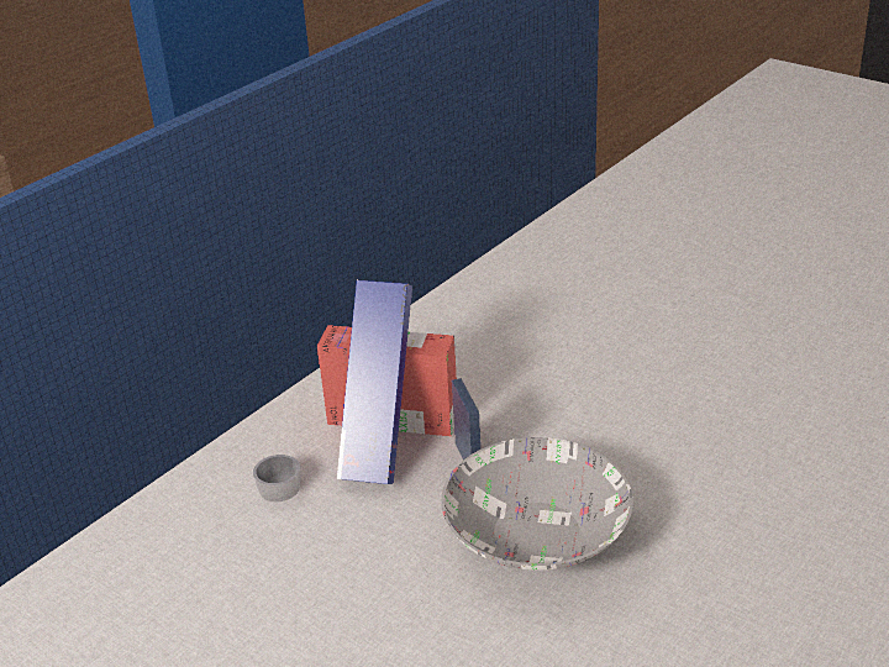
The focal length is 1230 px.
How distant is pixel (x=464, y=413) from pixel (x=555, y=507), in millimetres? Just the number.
108
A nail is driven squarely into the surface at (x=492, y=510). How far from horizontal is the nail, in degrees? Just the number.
56
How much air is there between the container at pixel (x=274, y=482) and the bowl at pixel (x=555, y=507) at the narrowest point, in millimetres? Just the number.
134
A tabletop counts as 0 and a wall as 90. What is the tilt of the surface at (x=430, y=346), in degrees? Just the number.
0
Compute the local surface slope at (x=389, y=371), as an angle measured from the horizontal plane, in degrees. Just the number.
51
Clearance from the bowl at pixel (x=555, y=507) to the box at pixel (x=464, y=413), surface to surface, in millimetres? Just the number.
12
